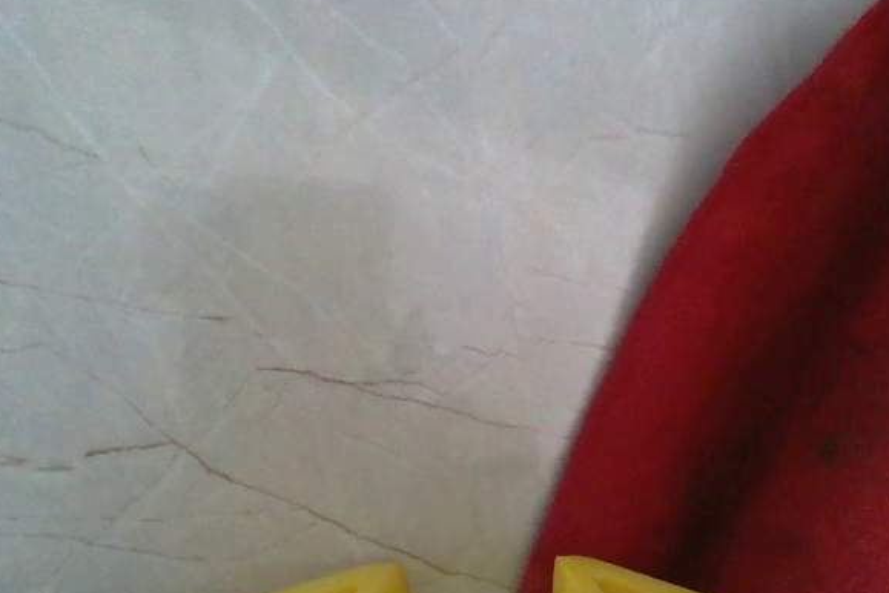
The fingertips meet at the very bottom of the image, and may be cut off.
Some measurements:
Q1. How big is the sideways gap from the hand to the red cloth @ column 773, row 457, and which way?
A1. right 52 millimetres

Q2. What's the camera depth reading for the red cloth?
A2. 104 millimetres

